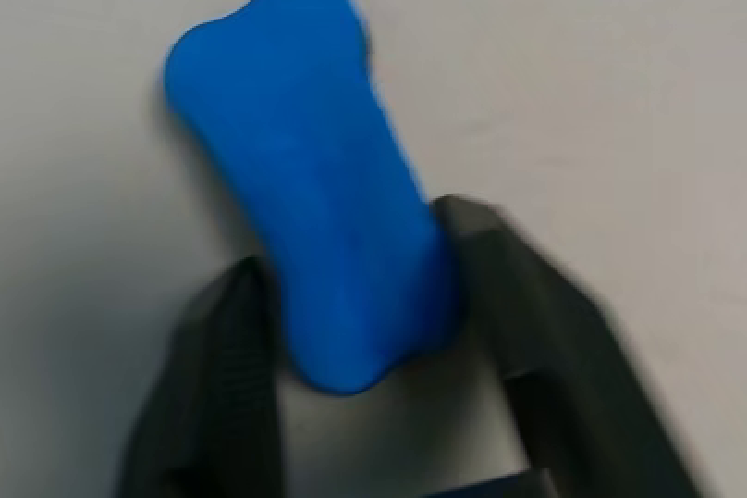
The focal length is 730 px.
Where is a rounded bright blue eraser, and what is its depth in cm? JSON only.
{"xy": [367, 228], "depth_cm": 12.6}
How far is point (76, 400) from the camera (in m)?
0.151
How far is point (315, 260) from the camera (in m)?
0.126
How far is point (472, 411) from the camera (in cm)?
14.9
